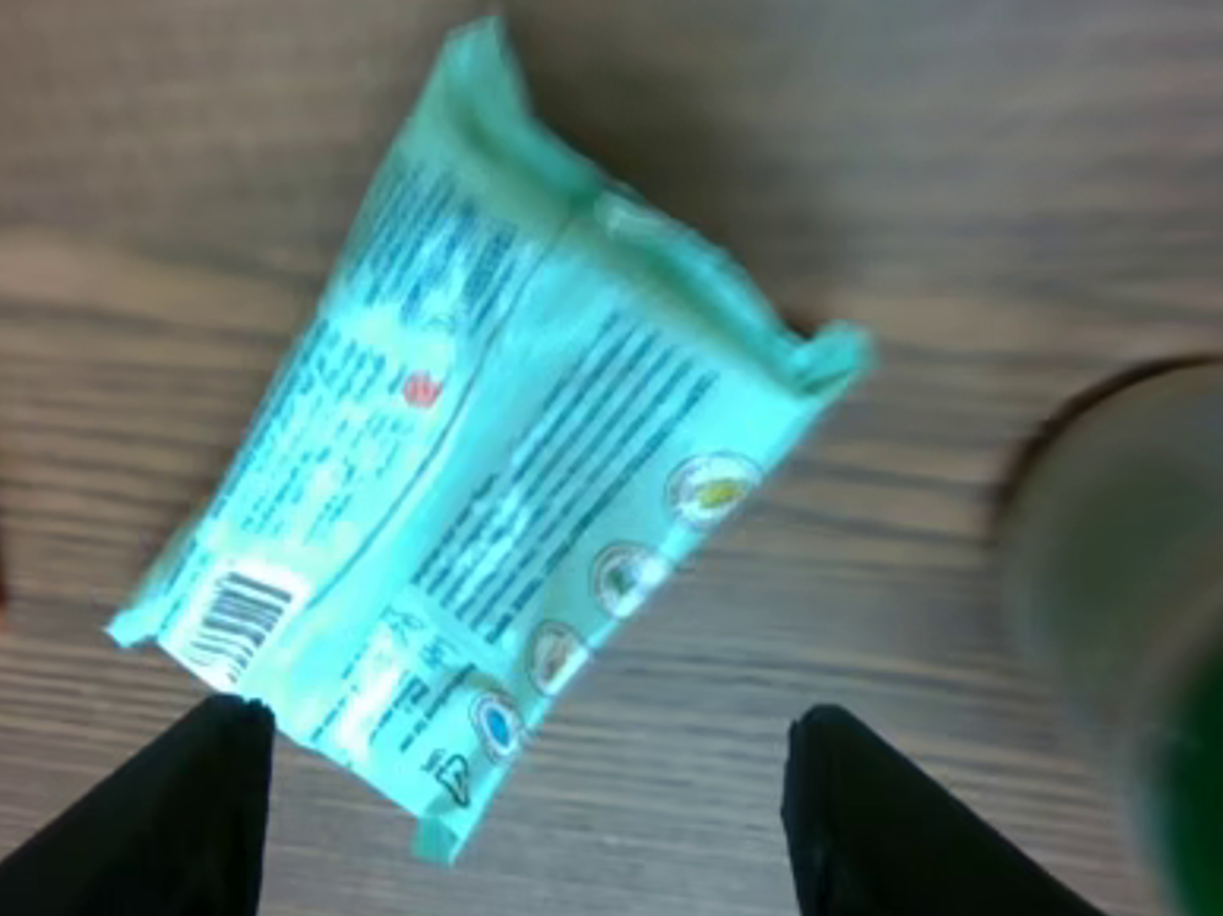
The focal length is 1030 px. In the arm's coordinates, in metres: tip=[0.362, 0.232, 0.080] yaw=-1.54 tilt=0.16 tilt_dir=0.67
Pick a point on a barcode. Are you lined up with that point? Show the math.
Barcode: at (244, 614)
Where the gripper would land: (575, 491)
Offset right in the image ≈ -0.057 m
Offset up in the image ≈ -0.029 m
Image right, in the arm's axes = (cos(yaw), sin(yaw)) = (cos(-1.54), sin(-1.54)) = (0.031, -1.000)
Image up, in the arm's axes = (-sin(yaw), cos(yaw)) = (1.000, 0.031)
Move = offset right * image right + offset up * image up = -0.057 * (0.031, -1.000) + (-0.029) * (1.000, 0.031) = (-0.031, 0.056) m
New position = tip + move = (0.362, 0.232) + (-0.031, 0.056) = (0.331, 0.288) m
Length of the move = sqrt((-0.031)^2 + 0.056^2) = 0.064 m
Lined up (within 0.02 m)? 0.064 >= 0.02, so no
